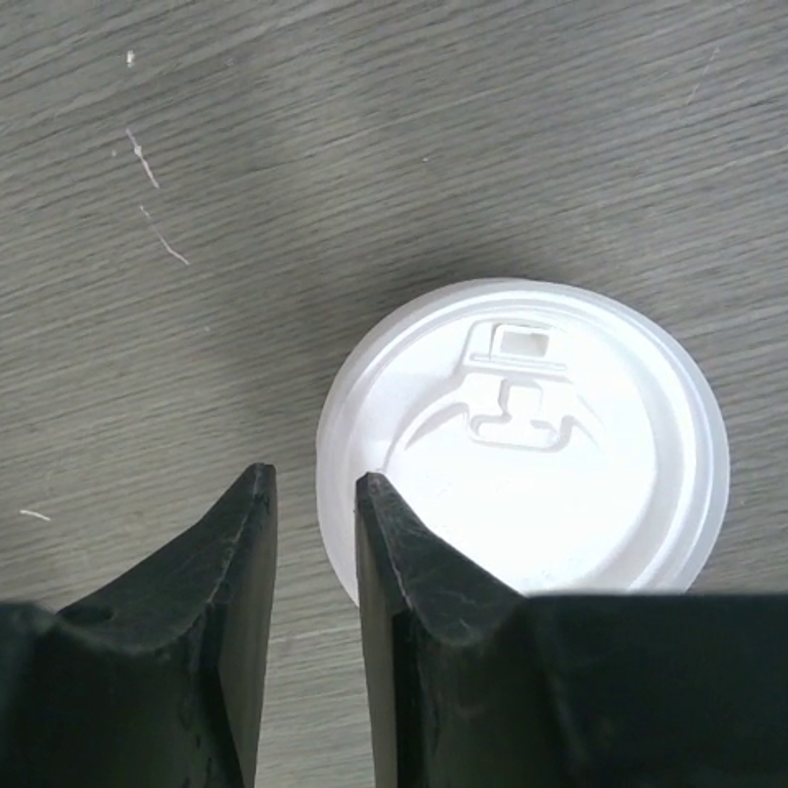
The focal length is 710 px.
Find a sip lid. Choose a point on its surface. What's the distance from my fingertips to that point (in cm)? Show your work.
Where the fingertips would meet: at (313, 489), depth ≈ 14.9 cm
Sip lid: at (522, 401), depth ≈ 16.7 cm
Ahead = object depth - fingertip depth = 16.7 - 14.9 = 1.8 cm
Right of the fingertips ≈ 4.9 cm
Down from the fingertips ≈ -1.8 cm
Distance = sqrt(ahead^2 + right^2 + down^2) = sqrt(1.8^2 + 4.9^2 + (-1.8)^2) = 5.5 cm
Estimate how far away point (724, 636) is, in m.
0.03
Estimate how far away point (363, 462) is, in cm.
17.6
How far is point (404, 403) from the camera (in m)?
0.17
